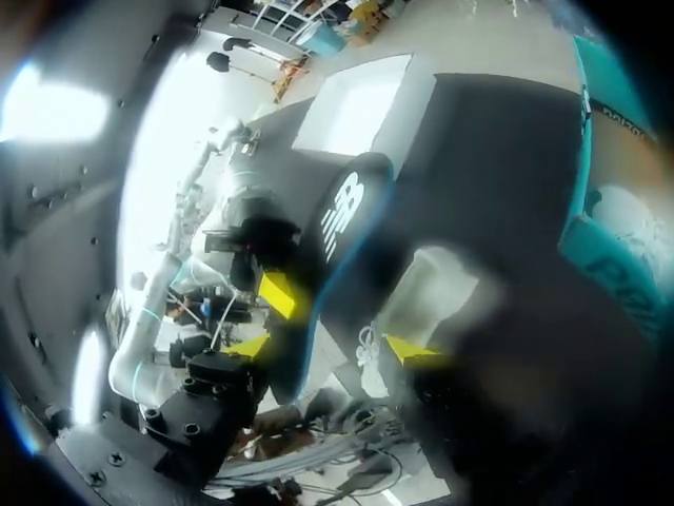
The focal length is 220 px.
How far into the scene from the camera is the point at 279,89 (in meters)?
3.719

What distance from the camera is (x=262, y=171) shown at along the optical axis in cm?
117.6

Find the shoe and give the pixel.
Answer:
(356, 211)

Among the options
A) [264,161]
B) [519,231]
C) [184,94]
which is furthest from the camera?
[184,94]

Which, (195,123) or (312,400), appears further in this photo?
(195,123)

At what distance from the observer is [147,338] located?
17.89 inches

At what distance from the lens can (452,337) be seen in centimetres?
29.9

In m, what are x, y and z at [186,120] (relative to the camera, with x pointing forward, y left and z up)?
(2.931, 2.654, 2.500)

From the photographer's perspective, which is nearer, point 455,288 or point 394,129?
point 455,288

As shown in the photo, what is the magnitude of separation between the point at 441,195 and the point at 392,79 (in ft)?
1.195

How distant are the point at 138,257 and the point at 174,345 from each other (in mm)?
1844

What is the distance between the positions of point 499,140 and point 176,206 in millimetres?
1821

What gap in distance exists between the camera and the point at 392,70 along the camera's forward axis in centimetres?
38.4

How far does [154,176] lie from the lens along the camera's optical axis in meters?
2.992

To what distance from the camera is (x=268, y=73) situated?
11.027 ft

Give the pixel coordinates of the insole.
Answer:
(338,237)

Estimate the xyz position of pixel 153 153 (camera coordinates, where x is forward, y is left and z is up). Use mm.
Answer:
(2804, 3255, 1880)

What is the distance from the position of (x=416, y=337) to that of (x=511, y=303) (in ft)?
0.503

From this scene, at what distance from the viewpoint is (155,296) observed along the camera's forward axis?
0.528 m
